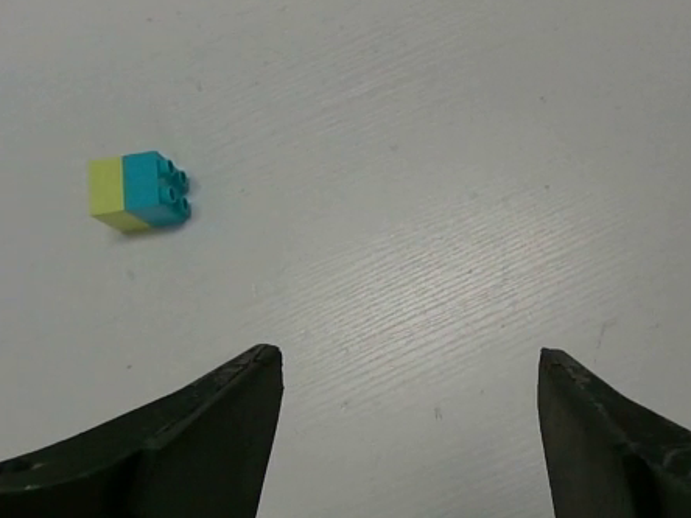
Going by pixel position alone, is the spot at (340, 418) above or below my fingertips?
In the image, the spot at (340, 418) is below the fingertips.
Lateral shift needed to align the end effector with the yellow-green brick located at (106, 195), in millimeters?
Estimate: 169 millimeters left.
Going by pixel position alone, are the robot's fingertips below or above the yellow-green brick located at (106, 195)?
In the image, the robot's fingertips are below the yellow-green brick located at (106, 195).
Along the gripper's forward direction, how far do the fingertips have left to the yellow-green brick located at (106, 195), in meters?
Estimated 0.163 meters.
